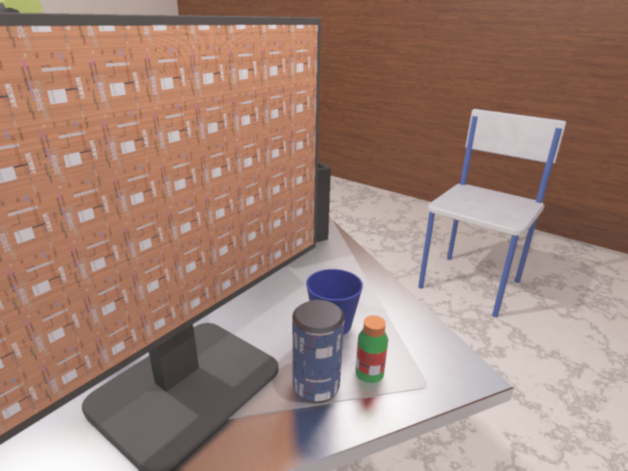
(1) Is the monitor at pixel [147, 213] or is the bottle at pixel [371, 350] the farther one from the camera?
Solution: bottle
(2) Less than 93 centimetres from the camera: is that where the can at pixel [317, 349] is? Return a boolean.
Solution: true
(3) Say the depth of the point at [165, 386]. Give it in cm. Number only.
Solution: 56.6
